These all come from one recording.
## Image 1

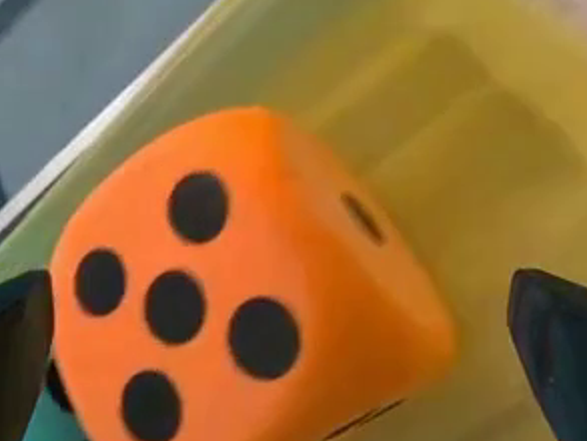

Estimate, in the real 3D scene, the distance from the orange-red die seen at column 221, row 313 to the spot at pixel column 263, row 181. 3 centimetres
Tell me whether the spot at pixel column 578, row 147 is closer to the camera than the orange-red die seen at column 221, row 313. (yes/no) no
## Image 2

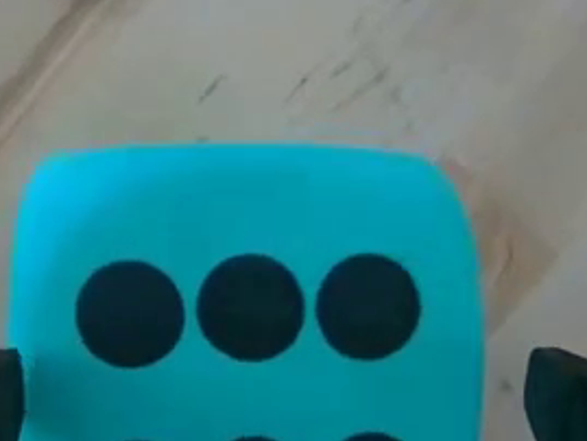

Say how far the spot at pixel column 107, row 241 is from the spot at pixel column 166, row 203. 1 centimetre
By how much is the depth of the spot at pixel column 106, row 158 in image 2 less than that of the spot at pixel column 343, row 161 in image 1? 11 centimetres
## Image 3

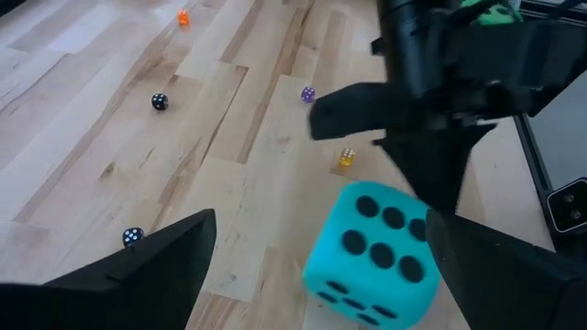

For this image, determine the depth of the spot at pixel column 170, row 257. 8 centimetres
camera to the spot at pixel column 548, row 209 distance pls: 30 centimetres
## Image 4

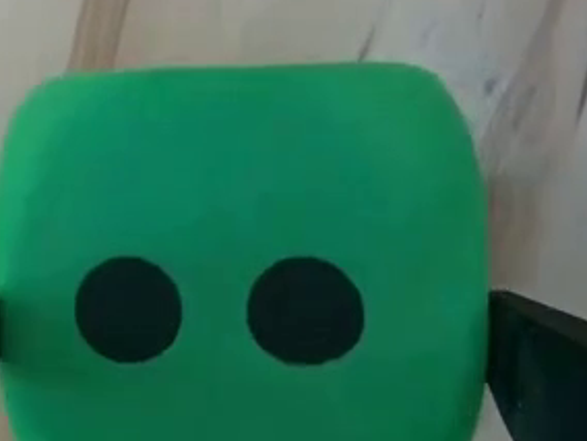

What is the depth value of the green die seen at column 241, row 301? 10 centimetres
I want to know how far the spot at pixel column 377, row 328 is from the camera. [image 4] 11 centimetres
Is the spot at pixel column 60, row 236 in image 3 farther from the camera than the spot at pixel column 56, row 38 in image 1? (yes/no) no
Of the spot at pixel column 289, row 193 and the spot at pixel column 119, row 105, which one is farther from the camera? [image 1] the spot at pixel column 119, row 105
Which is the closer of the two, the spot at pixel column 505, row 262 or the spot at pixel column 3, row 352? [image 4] the spot at pixel column 3, row 352
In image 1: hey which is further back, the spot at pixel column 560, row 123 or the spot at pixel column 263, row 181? the spot at pixel column 560, row 123
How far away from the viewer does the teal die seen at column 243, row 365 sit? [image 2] 11 centimetres
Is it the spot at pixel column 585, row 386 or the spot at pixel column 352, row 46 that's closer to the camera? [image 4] the spot at pixel column 585, row 386
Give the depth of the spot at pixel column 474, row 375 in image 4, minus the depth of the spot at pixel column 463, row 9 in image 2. -9 centimetres
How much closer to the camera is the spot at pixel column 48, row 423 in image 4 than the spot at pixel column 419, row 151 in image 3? 11 centimetres
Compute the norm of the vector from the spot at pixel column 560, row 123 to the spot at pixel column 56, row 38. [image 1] 142 centimetres
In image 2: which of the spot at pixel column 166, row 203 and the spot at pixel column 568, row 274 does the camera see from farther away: the spot at pixel column 568, row 274
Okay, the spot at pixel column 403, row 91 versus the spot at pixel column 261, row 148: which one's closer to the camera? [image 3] the spot at pixel column 403, row 91
